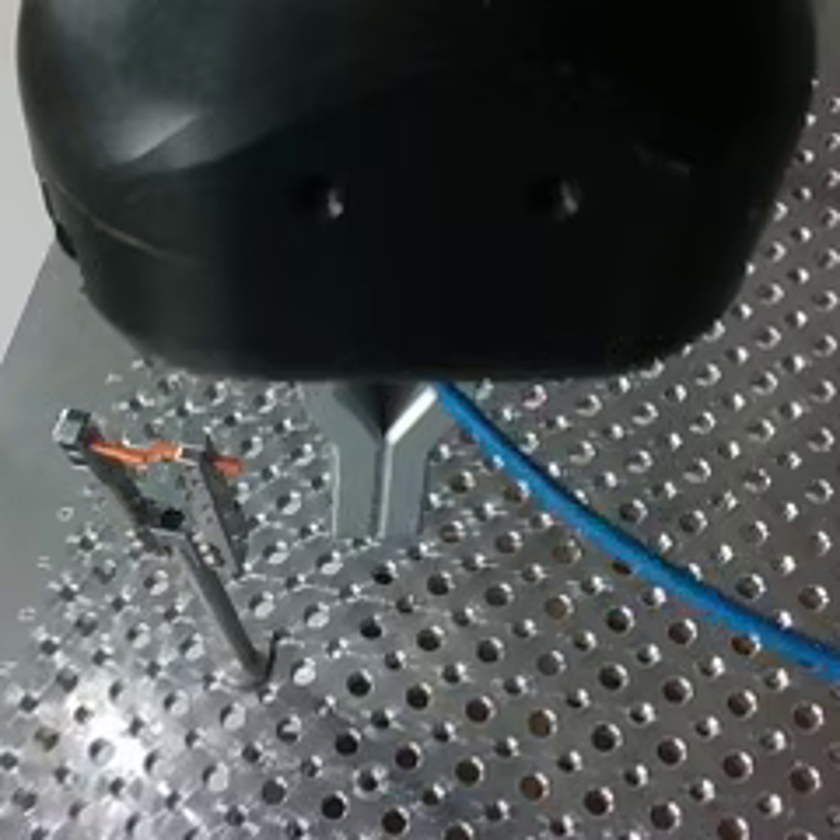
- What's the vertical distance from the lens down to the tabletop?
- The camera is at 14.0 in.
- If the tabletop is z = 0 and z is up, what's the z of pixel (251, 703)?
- It's 0.0 in up.
